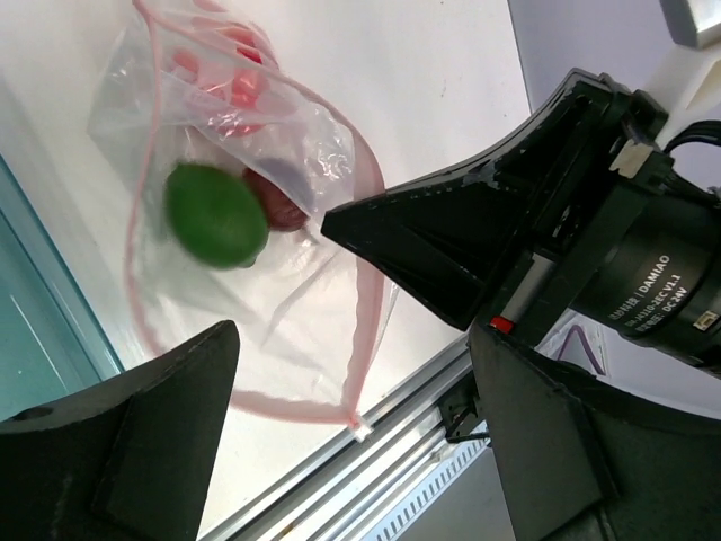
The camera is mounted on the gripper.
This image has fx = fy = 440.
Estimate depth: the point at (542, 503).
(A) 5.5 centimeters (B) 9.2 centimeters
B

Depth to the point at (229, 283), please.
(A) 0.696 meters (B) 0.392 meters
B

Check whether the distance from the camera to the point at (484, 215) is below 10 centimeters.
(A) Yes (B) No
B

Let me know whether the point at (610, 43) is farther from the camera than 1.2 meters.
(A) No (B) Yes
A

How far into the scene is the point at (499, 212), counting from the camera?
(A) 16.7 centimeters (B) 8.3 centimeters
A

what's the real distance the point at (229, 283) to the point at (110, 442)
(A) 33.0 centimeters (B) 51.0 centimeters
A

